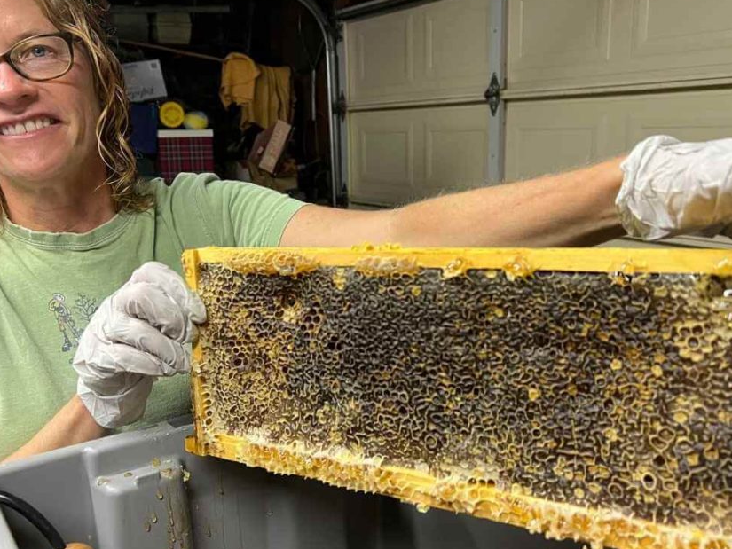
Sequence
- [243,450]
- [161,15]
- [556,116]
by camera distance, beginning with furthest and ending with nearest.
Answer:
[161,15] → [556,116] → [243,450]

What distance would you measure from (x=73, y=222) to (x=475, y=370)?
2.84 feet

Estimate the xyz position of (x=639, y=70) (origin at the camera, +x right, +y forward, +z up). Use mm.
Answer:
(1261, 2925, 945)

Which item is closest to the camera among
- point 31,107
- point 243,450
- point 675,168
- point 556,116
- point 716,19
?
point 675,168

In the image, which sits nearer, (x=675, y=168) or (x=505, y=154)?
(x=675, y=168)

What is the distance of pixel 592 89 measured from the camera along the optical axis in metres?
3.10

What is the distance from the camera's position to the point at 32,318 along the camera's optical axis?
1076 millimetres

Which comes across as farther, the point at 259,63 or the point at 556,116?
the point at 259,63

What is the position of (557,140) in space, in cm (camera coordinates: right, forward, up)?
(100, 330, 70)

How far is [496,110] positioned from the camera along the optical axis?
11.6 feet

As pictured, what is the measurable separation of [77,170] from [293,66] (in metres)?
4.16

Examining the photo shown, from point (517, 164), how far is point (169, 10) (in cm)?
266

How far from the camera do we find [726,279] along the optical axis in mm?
599

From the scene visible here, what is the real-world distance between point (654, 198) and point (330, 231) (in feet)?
2.18

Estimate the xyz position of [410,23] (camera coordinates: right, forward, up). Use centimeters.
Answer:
(28, 396, 160)

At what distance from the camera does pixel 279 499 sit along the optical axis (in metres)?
0.99

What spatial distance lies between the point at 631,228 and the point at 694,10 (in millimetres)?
2442

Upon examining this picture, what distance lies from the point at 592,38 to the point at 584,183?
257cm

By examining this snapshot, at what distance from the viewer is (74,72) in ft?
3.70

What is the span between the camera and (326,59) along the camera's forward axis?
4.59 m

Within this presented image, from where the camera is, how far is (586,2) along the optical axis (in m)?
3.05

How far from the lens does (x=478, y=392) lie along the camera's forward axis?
28.6 inches
